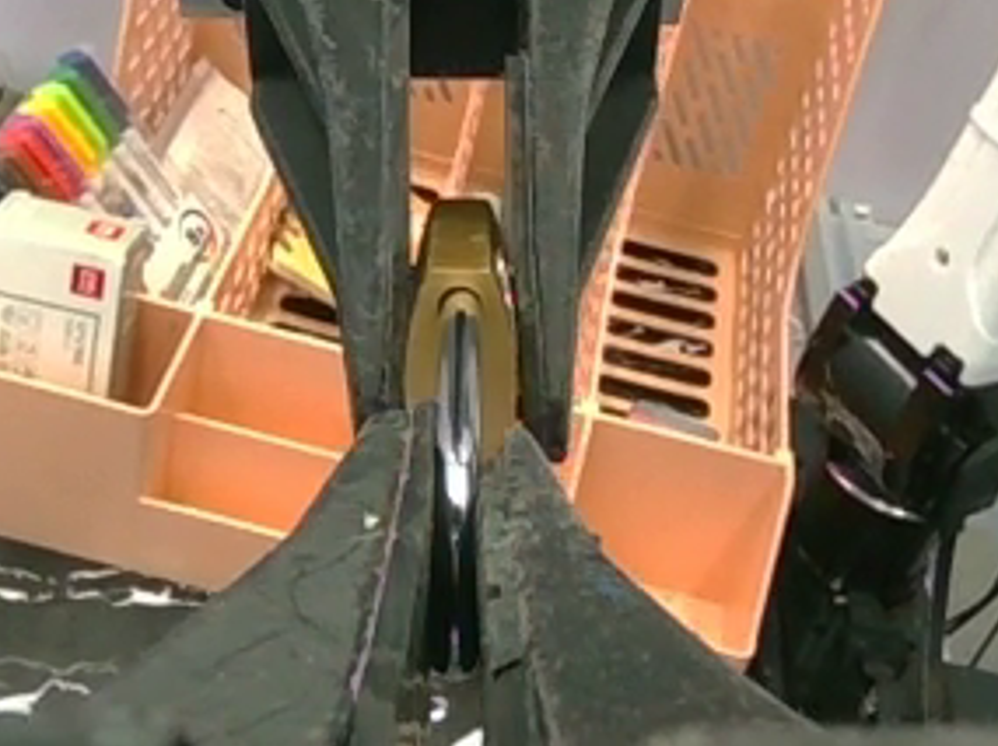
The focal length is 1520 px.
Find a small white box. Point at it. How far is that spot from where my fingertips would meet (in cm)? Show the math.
Where the fingertips would meet: at (452, 451), depth ≈ 14.9 cm
Small white box: at (54, 246), depth ≈ 55.7 cm
Ahead = object depth - fingertip depth = 55.7 - 14.9 = 40.8 cm
Right of the fingertips ≈ -15.3 cm
Down from the fingertips ≈ -2.6 cm
Distance = √(ahead² + right² + down²) = √(40.8² + (-15.3)² + (-2.6)²) = 43.7 cm
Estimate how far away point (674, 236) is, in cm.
85.0
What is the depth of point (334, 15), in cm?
17.9
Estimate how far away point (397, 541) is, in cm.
10.9
